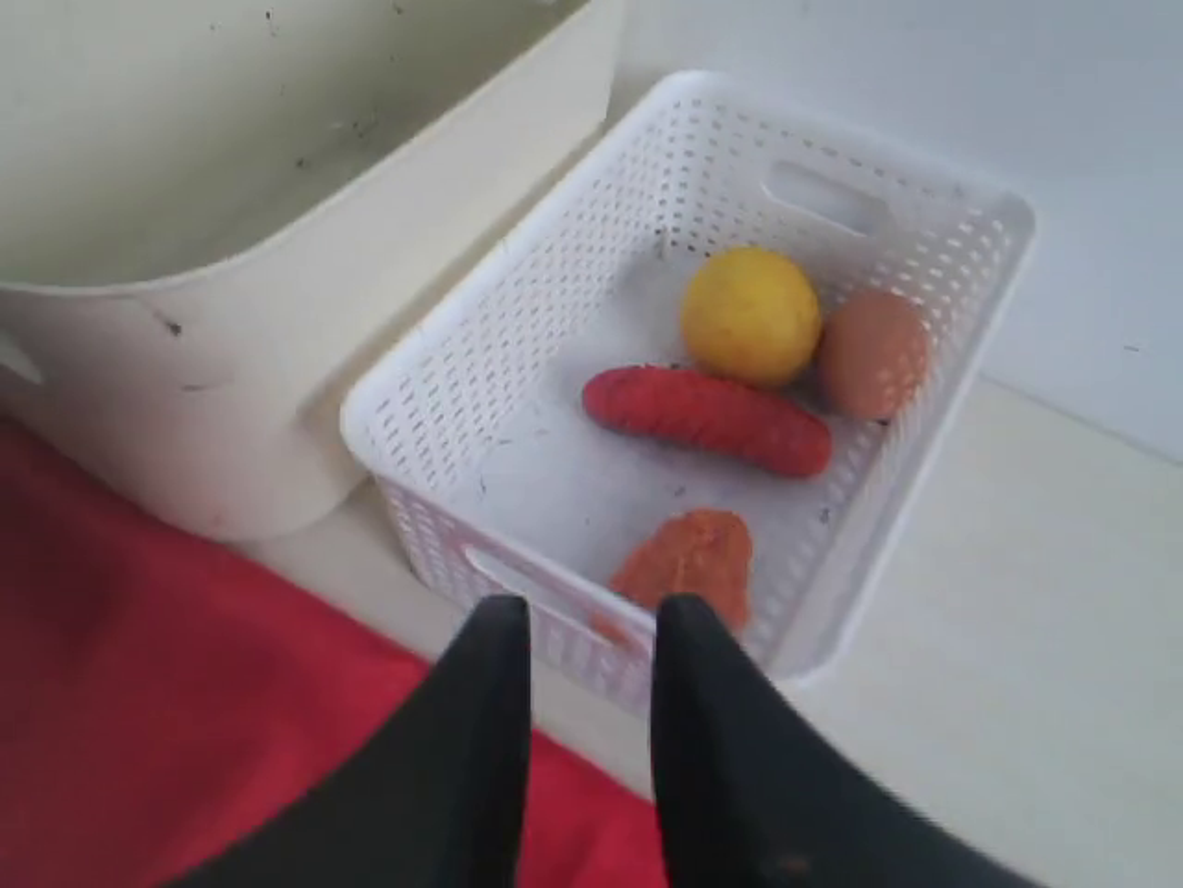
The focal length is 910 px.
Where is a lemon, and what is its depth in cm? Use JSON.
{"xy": [747, 315], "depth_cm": 33.7}
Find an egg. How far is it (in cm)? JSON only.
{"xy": [873, 354], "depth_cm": 34.0}
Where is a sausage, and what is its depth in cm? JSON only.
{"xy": [708, 420], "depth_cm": 33.3}
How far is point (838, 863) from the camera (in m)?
0.063
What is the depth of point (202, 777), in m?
0.272
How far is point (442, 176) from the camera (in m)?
0.252
